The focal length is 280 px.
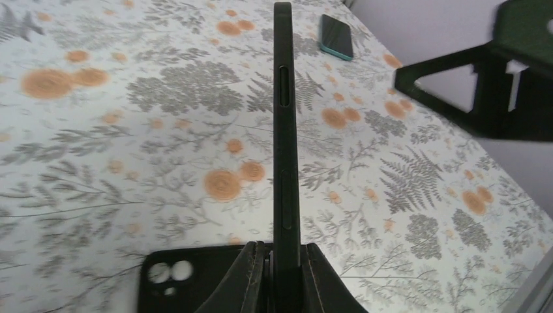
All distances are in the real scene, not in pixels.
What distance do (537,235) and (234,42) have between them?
57.1cm

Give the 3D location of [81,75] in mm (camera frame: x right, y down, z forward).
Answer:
(-229, -94, 327)

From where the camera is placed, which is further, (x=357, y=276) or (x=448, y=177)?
(x=448, y=177)

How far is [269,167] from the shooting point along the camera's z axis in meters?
0.34

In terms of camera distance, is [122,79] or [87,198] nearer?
[87,198]

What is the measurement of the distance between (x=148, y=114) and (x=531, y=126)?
341 mm

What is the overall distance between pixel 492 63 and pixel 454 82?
0.47m

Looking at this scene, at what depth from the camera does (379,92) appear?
52.6cm

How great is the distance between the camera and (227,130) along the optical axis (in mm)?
351

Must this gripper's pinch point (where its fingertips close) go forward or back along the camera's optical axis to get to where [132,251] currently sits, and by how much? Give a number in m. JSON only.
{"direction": "forward", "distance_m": 0.144}

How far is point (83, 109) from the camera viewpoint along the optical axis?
301mm

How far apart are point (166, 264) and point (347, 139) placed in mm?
289

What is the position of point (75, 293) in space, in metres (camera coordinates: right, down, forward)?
(-0.153, 0.104, 0.211)

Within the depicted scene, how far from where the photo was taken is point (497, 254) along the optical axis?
38.2cm

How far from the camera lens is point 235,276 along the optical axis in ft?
0.22

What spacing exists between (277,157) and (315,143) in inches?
12.02

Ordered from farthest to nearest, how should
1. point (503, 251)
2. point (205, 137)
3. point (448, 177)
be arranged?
point (448, 177)
point (503, 251)
point (205, 137)

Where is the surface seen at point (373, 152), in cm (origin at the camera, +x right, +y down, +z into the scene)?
(14.3, -0.4, 42.0)

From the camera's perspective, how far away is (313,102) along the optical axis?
1.448 ft

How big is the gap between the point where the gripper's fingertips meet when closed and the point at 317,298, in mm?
37

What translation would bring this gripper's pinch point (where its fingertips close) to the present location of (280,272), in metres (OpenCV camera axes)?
(-0.001, -0.003, -0.019)

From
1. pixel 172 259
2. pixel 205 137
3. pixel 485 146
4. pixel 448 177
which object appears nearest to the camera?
pixel 172 259

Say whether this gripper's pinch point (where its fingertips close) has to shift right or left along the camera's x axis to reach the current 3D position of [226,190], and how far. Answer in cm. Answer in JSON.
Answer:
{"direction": "left", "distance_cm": 5.7}

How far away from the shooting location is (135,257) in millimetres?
238

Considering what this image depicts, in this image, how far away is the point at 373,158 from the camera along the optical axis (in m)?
0.41

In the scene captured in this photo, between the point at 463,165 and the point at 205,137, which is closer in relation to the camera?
the point at 205,137

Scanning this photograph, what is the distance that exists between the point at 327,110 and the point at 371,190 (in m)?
0.14
